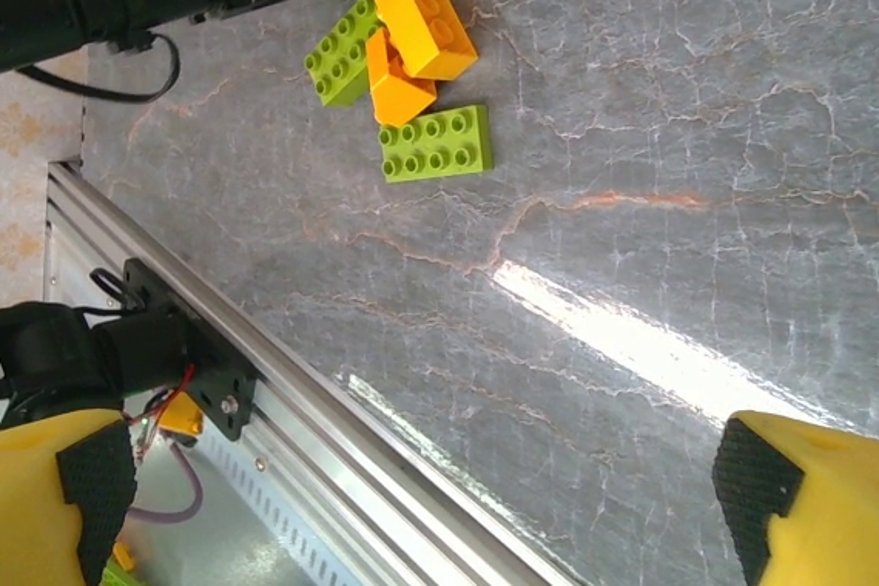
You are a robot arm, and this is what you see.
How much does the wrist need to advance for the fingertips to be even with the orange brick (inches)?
Around 8.3 inches forward.
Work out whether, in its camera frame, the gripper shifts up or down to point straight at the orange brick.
Camera frame says up.
